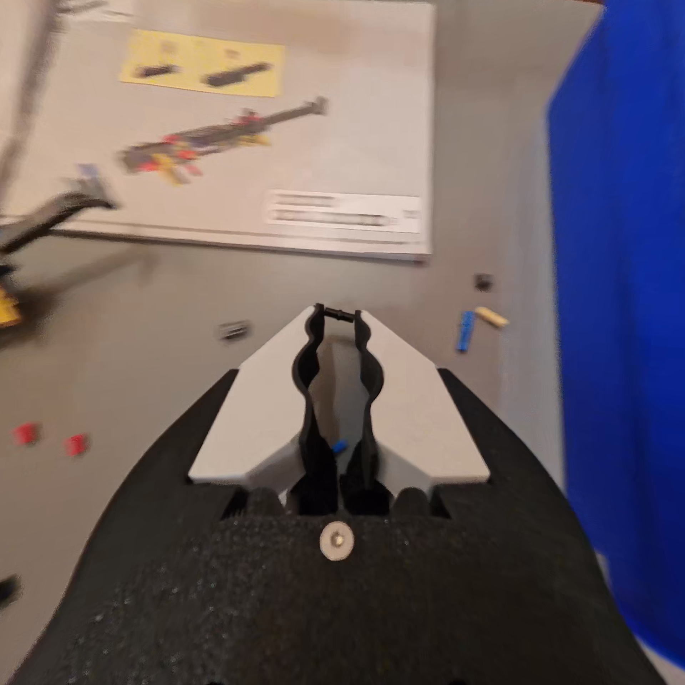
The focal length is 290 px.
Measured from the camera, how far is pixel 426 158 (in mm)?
185

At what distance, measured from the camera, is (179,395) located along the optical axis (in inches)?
6.39

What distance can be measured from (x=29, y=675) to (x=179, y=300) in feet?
0.524

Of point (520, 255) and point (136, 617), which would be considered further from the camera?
point (520, 255)

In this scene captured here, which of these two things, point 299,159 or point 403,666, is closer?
point 403,666

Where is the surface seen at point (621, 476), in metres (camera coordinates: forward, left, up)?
(0.119, -0.116, -0.056)

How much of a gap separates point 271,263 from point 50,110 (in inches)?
7.10

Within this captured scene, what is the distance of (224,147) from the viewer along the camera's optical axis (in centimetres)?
18.6

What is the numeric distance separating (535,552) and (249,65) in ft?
0.939

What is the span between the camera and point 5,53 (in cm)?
18.3

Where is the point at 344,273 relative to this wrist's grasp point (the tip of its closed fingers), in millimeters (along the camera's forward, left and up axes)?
(23, -2, 27)

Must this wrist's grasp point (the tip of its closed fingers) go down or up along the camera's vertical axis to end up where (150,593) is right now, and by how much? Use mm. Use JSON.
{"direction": "down", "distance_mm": 53}

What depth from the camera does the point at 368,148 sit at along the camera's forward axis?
0.612 ft

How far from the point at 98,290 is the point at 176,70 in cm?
15.8

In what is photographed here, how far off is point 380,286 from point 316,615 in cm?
15.4

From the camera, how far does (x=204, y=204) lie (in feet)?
0.587

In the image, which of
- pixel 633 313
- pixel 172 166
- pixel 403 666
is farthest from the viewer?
pixel 172 166

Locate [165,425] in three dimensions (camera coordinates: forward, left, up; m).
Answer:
(0.160, 0.098, -0.046)

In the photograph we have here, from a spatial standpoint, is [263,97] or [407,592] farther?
[263,97]

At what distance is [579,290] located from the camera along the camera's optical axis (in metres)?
0.151

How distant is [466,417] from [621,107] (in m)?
0.166

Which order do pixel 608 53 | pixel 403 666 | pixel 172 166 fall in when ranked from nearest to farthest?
pixel 403 666 < pixel 608 53 < pixel 172 166

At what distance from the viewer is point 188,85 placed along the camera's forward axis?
0.193m

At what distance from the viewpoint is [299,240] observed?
0.175 m

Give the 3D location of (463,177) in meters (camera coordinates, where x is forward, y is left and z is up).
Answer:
(0.187, -0.079, 0.108)

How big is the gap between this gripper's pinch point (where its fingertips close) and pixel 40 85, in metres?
0.256

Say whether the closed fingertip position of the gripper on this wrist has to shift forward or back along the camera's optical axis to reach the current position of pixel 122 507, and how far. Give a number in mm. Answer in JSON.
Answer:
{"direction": "back", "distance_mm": 94}
